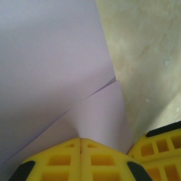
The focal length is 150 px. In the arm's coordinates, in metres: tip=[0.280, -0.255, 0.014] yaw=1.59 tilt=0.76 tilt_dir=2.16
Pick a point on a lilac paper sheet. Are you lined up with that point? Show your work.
Lilac paper sheet: pixel (29, 68)
Where the gripper would land, going straight down: (77, 144)
Offset right in the picture ≈ -0.031 m
Offset up in the picture ≈ 0.047 m
Picture right, in the arm's axes = (cos(yaw), sin(yaw)) = (cos(1.59), sin(1.59)) = (-0.019, 1.000)
Picture up, in the arm's axes = (-sin(yaw), cos(yaw)) = (-1.000, -0.019)
Move = offset right × picture right + offset up × picture up = -0.031 × (-0.019, 1.000) + 0.047 × (-1.000, -0.019) = (-0.046, -0.032) m
Target = tip + move = (0.280, -0.255) + (-0.046, -0.032) = (0.234, -0.287) m
Distance to move = √((-0.046)² + (-0.032)²) = 0.056 m
Lined up (within 0.02 m)? 0.056 ≥ 0.02, so no
